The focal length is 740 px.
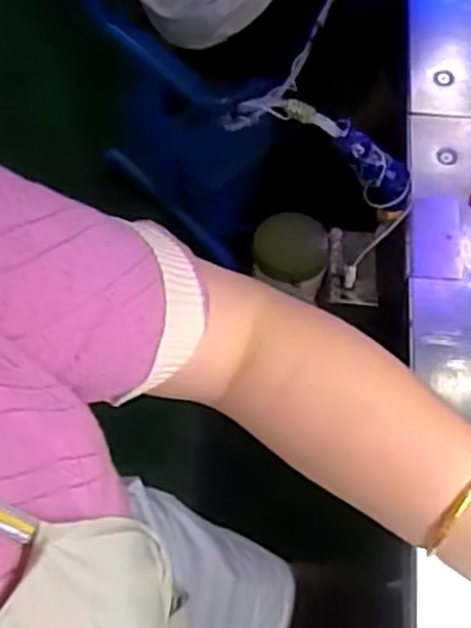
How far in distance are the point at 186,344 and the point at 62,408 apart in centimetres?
6.7

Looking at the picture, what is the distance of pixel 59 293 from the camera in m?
0.267

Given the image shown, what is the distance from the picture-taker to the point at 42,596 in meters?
0.260

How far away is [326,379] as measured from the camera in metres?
0.345

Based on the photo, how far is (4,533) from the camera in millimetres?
253

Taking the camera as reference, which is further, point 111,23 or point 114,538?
point 111,23

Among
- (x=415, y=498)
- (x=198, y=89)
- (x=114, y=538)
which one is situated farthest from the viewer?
(x=198, y=89)

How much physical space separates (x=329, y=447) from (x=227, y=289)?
0.090 meters

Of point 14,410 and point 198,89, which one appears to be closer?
point 14,410

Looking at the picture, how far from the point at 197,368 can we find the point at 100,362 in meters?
0.086

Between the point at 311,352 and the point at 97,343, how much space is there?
4.25 inches

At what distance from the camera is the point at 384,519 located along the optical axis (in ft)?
1.176

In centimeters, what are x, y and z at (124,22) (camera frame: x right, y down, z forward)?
(-17.6, -46.3, 115.9)

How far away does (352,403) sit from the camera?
34.3 cm

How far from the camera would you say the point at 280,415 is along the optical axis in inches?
14.47

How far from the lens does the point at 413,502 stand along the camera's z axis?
0.341m

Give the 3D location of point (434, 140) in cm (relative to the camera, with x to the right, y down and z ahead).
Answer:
(20.1, -17.5, 74.5)

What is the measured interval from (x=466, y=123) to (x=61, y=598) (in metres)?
0.642

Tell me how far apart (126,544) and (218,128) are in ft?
3.434

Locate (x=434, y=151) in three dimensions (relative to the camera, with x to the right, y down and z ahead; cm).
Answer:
(20.0, -16.4, 74.1)

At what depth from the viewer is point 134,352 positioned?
0.309 meters

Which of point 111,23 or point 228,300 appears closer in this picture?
point 228,300

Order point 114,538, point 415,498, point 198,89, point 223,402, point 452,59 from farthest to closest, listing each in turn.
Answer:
point 198,89 > point 452,59 > point 223,402 > point 415,498 > point 114,538
